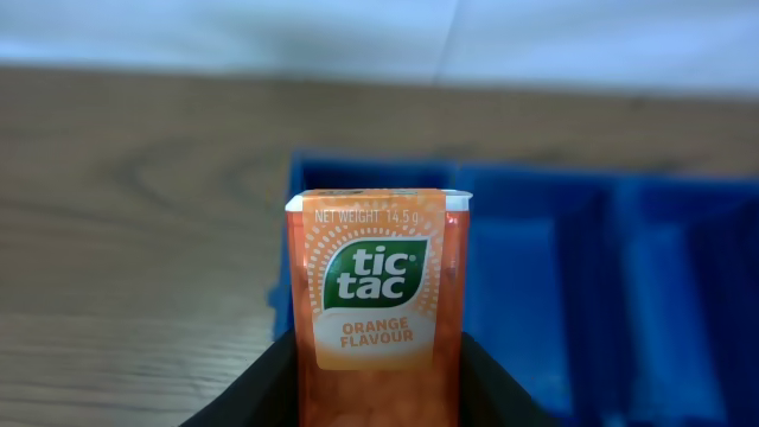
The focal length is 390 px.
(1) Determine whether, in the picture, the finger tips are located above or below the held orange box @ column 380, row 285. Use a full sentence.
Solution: The finger tips appear below the held orange box @ column 380, row 285 in the picture.
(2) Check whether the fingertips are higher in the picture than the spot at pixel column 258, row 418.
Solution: Yes.
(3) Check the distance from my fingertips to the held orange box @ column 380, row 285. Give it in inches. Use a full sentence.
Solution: The gap between the jaw tips and the held orange box @ column 380, row 285 is about 1.2 inches.
